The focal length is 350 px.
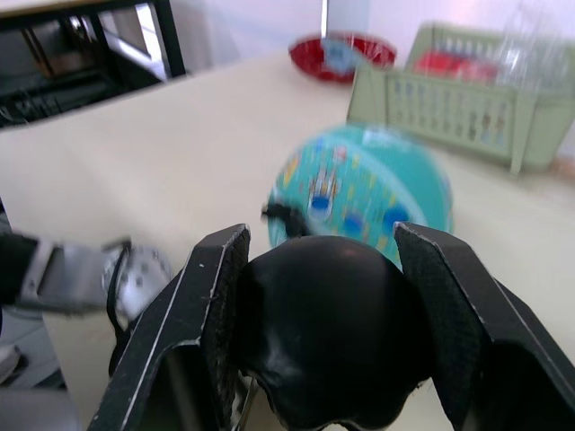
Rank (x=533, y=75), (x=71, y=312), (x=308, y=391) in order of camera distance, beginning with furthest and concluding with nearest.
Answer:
(x=533, y=75) > (x=71, y=312) > (x=308, y=391)

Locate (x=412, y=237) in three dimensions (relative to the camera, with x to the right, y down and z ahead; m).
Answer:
(0.030, 0.006, 0.084)

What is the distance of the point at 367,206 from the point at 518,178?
1.145ft

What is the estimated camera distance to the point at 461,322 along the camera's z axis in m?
0.06

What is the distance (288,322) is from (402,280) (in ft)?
0.10

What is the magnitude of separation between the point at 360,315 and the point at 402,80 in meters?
0.54

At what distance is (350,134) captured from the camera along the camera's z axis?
0.32 m

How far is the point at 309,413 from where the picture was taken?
64 mm

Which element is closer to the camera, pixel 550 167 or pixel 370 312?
pixel 370 312

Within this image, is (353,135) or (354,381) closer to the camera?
(354,381)

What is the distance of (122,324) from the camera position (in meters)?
0.31

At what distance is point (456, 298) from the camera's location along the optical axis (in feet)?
0.21

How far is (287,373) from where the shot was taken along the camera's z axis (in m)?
0.07

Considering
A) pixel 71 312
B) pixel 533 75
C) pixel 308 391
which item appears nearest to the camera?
pixel 308 391

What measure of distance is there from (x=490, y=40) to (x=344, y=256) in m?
0.72

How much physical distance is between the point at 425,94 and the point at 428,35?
246 mm

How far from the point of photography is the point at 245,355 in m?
0.07

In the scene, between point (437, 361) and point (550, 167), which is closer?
point (437, 361)

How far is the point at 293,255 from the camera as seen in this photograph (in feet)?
0.27

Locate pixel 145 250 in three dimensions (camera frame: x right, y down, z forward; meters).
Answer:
(-0.124, 0.032, 0.312)

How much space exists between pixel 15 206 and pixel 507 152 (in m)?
0.71

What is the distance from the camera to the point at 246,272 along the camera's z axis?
0.09 m

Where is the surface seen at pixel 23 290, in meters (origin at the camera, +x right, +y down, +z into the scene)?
(-0.209, 0.061, 0.278)
